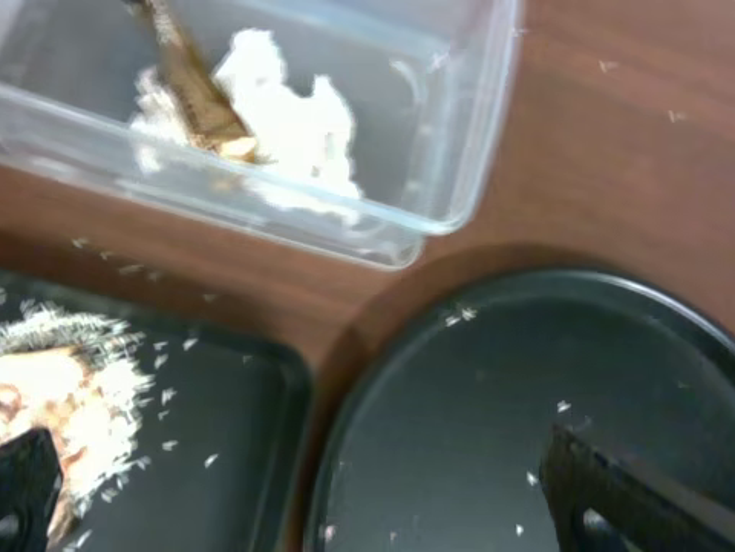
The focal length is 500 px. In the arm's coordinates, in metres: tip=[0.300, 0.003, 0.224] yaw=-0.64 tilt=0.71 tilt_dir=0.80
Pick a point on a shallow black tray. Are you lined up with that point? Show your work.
Shallow black tray: at (259, 414)
Spot straight below the gripper: (260, 416)
Offset right in the picture ≈ -0.001 m
Offset up in the picture ≈ 0.001 m
Picture right, in the arm's axes = (cos(yaw), sin(yaw)) = (cos(-0.64), sin(-0.64)) = (0.802, -0.597)
Picture up, in the arm's axes = (-sin(yaw), cos(yaw)) = (0.597, 0.802)
Move = offset right * picture right + offset up * picture up = -0.001 * (0.802, -0.597) + 0.001 * (0.597, 0.802) = (0.000, 0.001) m
Goal = tip + move = (0.300, 0.003) + (0.000, 0.001) = (0.300, 0.004) m
Distance to move = sqrt(0.000^2 + 0.001^2) = 0.001 m
Lined up (within 0.02 m)? 0.001 < 0.02, so yes
